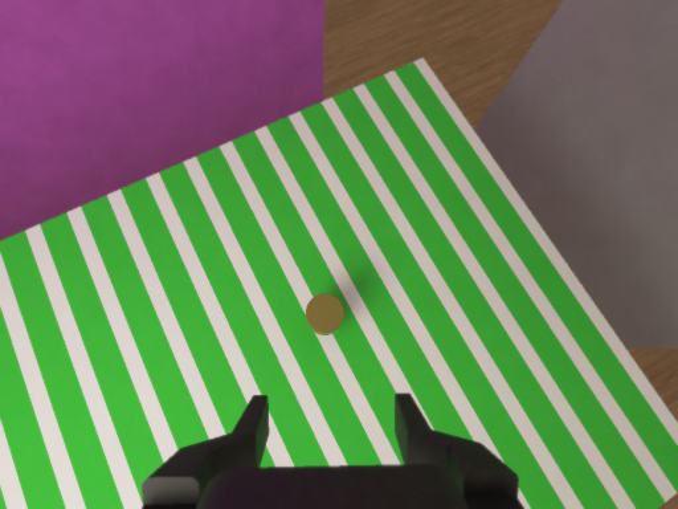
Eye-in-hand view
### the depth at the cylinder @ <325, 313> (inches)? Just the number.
11.8

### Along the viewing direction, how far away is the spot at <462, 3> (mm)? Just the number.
1657

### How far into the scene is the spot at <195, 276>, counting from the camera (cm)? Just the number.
36.9

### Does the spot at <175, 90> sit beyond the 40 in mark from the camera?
No

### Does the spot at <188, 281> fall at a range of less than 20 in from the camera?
Yes

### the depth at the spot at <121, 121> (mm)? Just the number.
666

